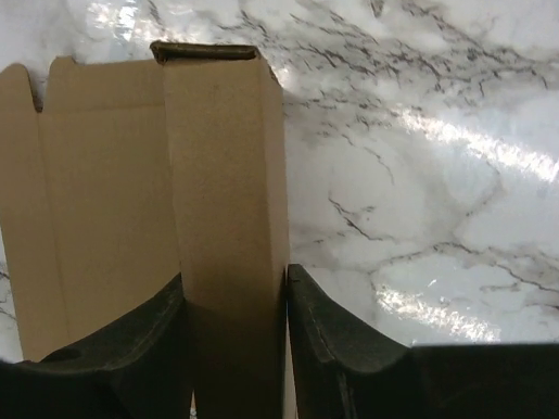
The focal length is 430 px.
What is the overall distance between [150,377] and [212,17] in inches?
5.83

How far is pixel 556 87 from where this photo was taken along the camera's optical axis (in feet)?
0.55

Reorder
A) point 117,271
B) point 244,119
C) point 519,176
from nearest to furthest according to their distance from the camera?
point 244,119, point 519,176, point 117,271

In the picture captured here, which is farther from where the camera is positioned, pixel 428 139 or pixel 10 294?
pixel 10 294

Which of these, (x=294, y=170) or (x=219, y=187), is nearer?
(x=219, y=187)

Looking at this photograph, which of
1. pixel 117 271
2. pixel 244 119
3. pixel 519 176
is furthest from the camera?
pixel 117 271

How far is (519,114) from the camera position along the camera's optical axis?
17.2 cm

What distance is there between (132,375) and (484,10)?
176 mm

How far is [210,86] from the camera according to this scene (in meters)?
0.10

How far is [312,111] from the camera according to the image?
17.9 cm

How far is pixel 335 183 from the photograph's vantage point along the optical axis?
183 millimetres

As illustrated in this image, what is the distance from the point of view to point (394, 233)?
184 millimetres

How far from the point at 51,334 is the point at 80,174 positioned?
0.08 metres

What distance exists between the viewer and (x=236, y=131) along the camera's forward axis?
10.0 centimetres

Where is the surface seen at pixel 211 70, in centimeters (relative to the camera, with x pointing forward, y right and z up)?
(9.7, -1.6, 3.2)

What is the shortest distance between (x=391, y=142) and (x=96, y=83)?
129 millimetres

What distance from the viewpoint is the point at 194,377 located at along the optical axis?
11.4 cm

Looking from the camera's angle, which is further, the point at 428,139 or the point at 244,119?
the point at 428,139

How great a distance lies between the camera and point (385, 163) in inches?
7.07

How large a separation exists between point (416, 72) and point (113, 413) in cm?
16.1

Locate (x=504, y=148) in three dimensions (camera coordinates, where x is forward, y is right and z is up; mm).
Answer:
(174, 90, 25)

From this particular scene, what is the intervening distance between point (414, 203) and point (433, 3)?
7.8 centimetres

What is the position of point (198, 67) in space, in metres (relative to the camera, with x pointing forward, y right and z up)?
(0.097, -0.019, 0.032)
